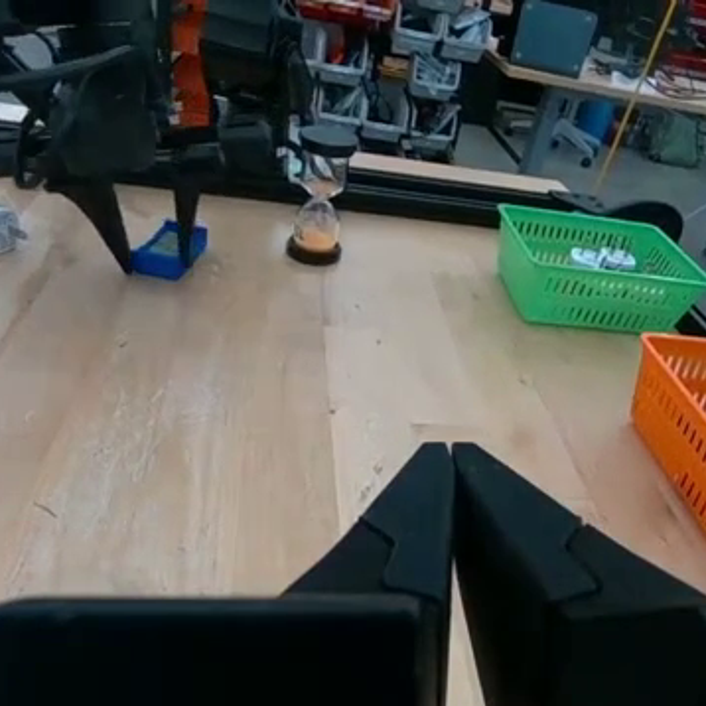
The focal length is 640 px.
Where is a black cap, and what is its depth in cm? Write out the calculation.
Pixel: (328, 141)
Endpoints: (300, 141), (355, 141)
Size in the image = 355 - 300 = 55 px
True size ~ 4.1 cm
Distance from the camera = focal length * true size / size in the image = 640 * 4.1 / 55 = 47.7 cm
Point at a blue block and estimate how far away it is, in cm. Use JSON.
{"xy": [156, 257], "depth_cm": 45.3}
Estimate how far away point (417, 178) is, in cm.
67.0
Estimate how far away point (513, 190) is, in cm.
69.4
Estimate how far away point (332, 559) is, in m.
0.066
